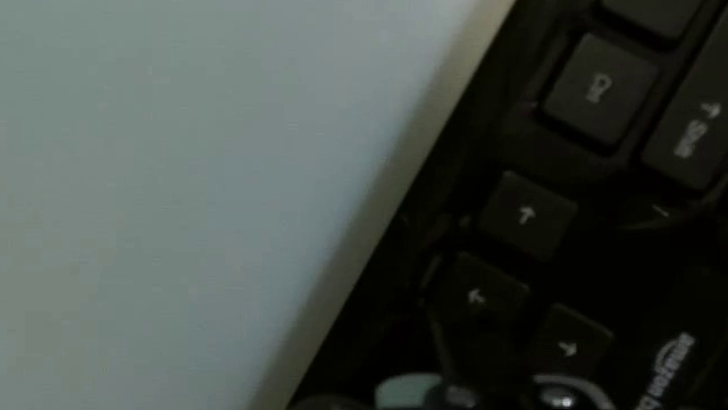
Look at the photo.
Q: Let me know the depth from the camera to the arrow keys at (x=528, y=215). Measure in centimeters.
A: 17.4 cm
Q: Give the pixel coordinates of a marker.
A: Not found
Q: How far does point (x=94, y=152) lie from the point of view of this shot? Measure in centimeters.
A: 19.6 cm
